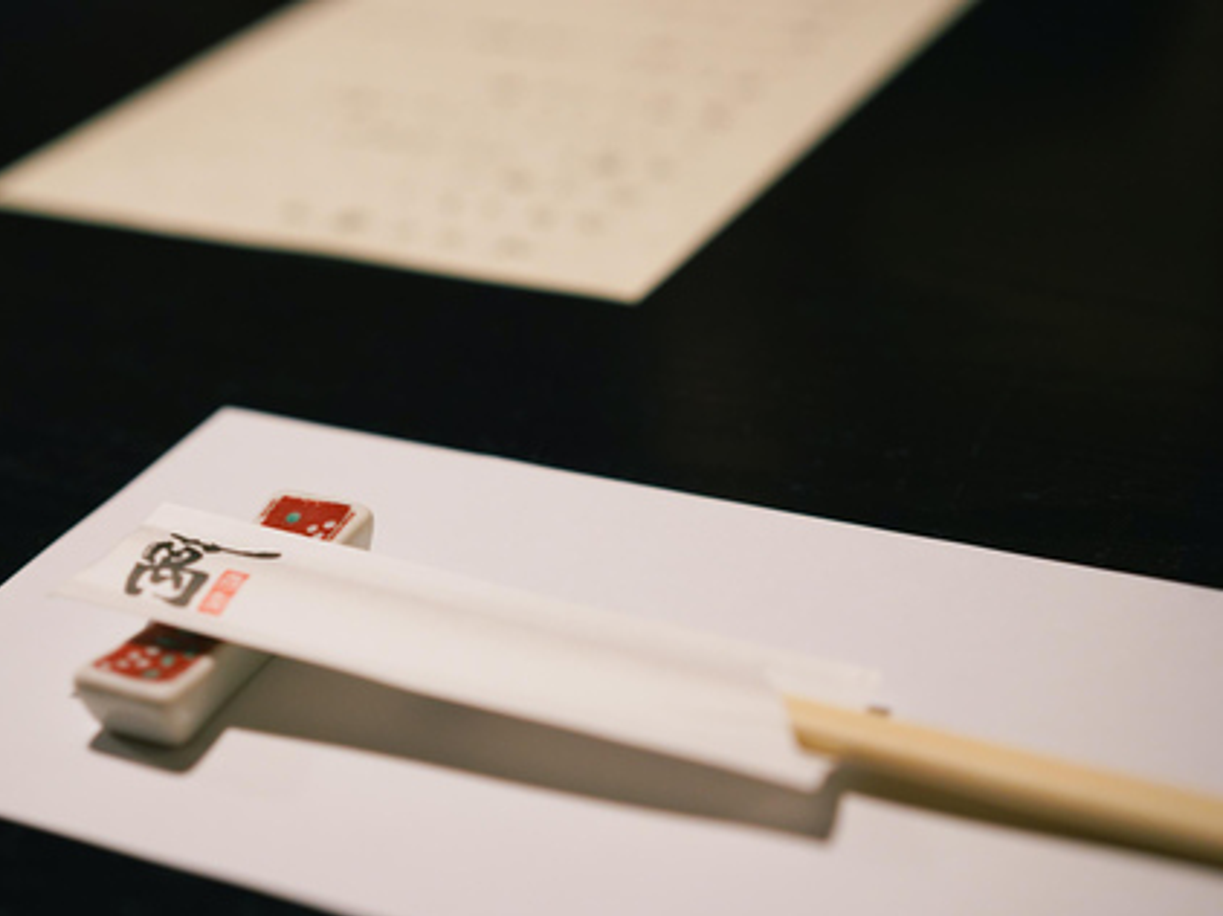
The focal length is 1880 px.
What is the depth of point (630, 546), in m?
0.31
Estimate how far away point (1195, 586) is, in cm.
29.3
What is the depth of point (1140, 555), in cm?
30.3
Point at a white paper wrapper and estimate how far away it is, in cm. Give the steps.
Pixel: (473, 639)
Endpoints: (97, 563), (862, 697)
Size in pixels = √((862 − 97)² + (697 − 563)²) = 777 px
True size ≈ 10.8 cm
Distance = focal length × true size ÷ size in pixels = 1880 × 10.8 ÷ 777 = 26.1 cm
